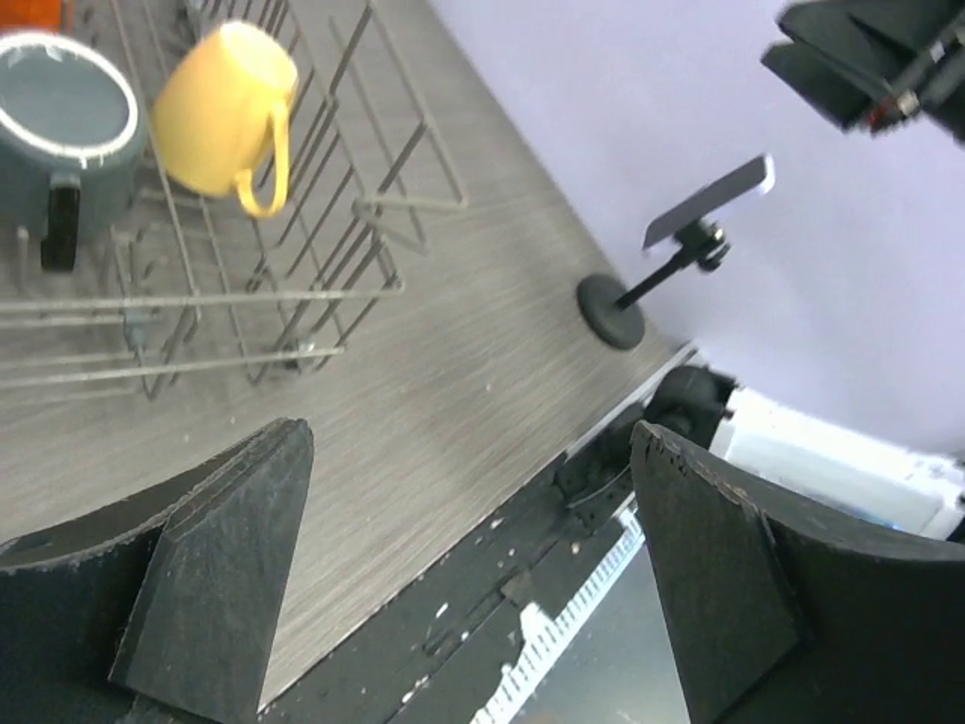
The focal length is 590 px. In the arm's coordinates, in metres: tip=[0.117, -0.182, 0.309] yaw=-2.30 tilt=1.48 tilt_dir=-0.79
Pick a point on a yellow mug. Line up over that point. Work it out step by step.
Yellow mug: pixel (222, 109)
Spot straight below the gripper: (193, 624)
Error right in the image ≈ -0.084 m (as if seen from straight overhead; perspective puts the point's pixel right of the landing spot)
Error up in the image ≈ 0.297 m
Image right, in the arm's axes = (cos(yaw), sin(yaw)) = (cos(-2.30), sin(-2.30)) = (-0.666, -0.746)
Image up, in the arm's axes = (-sin(yaw), cos(yaw)) = (0.746, -0.666)
Move = error right · image right + error up · image up = -0.084 · (-0.666, -0.746) + 0.297 · (0.746, -0.666) = (0.278, -0.135) m
Goal = tip + move = (0.117, -0.182) + (0.278, -0.135) = (0.395, -0.317) m
Length of the move = √(0.278² + (-0.135)²) = 0.309 m
Lined up before the move (within 0.02 m)? 0.309 ≥ 0.02, so no
